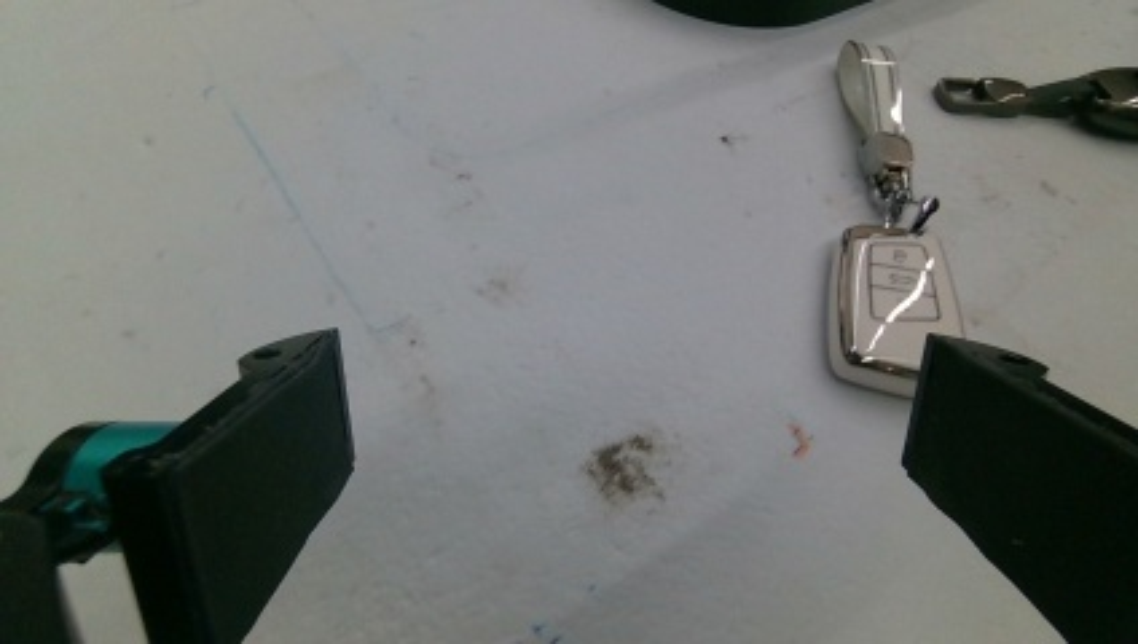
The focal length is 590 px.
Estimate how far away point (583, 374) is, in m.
0.18
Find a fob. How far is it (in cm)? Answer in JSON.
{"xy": [895, 304], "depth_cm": 19.1}
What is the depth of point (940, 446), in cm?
8.9
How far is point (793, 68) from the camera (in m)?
0.29
